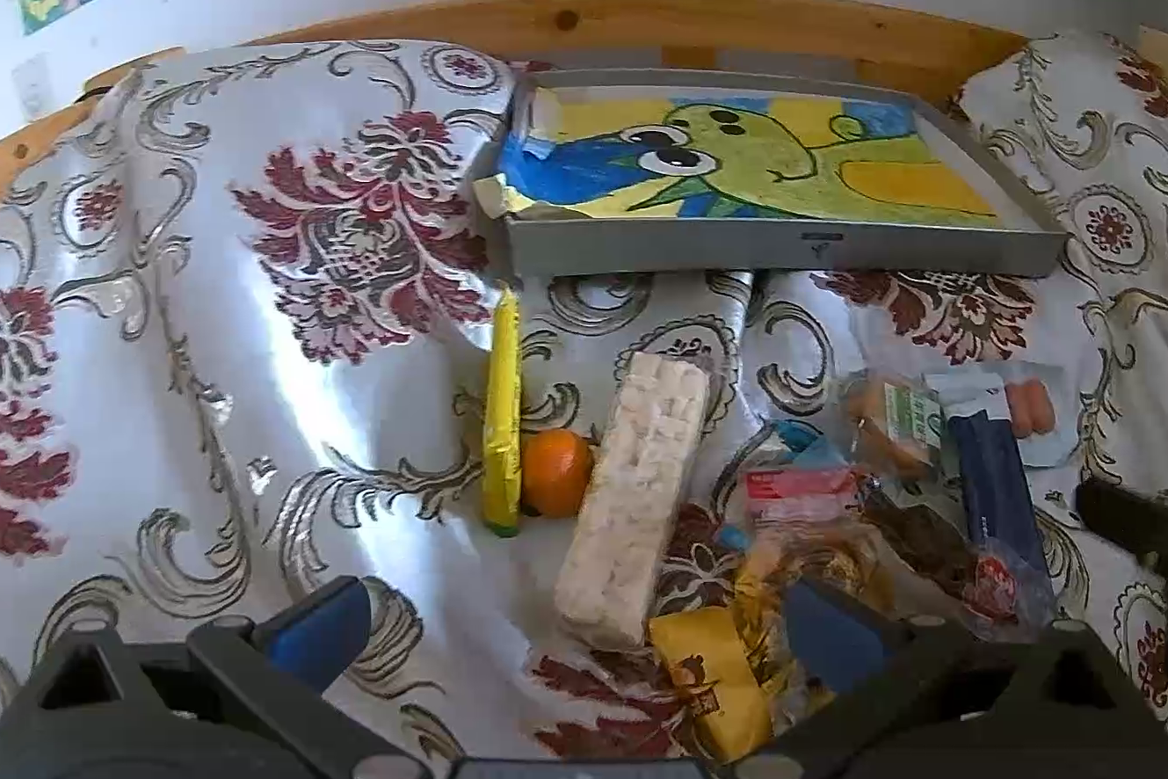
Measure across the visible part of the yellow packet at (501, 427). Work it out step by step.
True size ≈ 11.3 cm
Edge pixels: (501, 291), (501, 535)
Size in the image = 535 - 291 = 244 px
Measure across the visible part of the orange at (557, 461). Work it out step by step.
True size ≈ 3.7 cm
Edge pixels: (557, 429), (557, 517)
Size in the image = 517 - 429 = 88 px
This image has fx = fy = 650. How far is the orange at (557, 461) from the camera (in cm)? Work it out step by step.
Distance = focal length · true size / size in the image = 650 · 3.7 / 88 = 27.3 cm
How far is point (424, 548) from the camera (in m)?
0.249
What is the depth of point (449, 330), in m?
0.328
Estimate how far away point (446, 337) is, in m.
0.322
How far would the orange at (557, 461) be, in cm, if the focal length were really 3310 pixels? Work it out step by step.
Distance = focal length · true size / size in the image = 3310 · 3.7 / 88 = 139.2 cm
